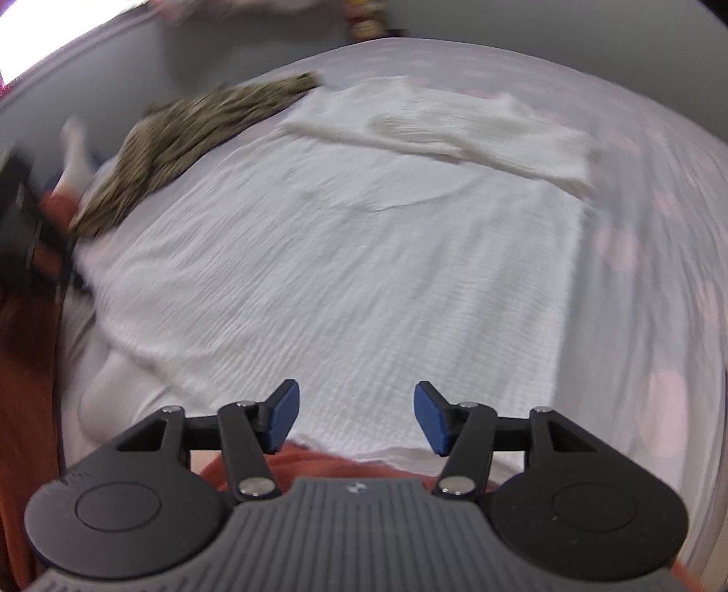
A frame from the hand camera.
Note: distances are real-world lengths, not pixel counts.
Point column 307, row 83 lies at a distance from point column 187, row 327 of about 585 mm.
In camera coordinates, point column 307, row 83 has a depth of 590 mm.
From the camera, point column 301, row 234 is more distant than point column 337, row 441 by 114 mm.
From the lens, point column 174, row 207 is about 392 mm away.
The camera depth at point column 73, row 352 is 285 mm.
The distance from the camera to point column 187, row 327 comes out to 263 mm.
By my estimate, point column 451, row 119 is 420 mm from the camera.
